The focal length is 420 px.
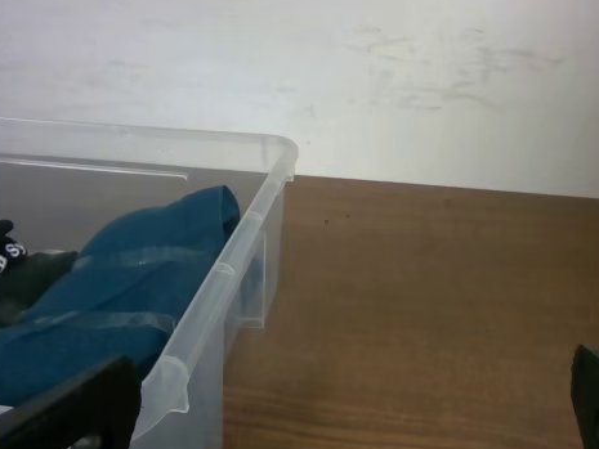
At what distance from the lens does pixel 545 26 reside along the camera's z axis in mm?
482

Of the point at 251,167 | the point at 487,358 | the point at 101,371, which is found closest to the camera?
the point at 101,371

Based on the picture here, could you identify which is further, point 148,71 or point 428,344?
point 148,71

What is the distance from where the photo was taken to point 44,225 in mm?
428

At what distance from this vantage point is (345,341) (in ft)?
1.110

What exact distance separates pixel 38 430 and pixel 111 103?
64.2 centimetres

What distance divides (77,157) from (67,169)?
17 mm

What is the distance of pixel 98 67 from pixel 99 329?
1.579 feet

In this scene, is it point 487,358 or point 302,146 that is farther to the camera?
point 302,146

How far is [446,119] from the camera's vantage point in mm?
558

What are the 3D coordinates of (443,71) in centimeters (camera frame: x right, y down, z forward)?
(18.9, -20.0, 52.9)

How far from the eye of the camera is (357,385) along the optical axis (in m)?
0.301

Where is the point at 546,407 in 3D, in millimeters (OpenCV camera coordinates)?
(175, 130, 279)

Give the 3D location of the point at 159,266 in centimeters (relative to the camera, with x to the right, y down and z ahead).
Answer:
(-9.4, 2.9, 29.1)

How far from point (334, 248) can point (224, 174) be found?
6.04 inches

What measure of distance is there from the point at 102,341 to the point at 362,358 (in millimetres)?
182

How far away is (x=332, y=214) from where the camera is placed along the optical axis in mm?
530

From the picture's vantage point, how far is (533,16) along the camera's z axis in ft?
1.573

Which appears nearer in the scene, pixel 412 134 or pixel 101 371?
pixel 101 371

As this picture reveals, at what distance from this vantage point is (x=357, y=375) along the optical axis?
309mm

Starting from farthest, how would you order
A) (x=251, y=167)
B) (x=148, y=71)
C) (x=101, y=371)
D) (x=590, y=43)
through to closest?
(x=148, y=71) > (x=590, y=43) > (x=251, y=167) > (x=101, y=371)

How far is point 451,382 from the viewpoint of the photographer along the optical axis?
0.300 meters

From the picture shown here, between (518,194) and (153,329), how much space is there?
1.756ft
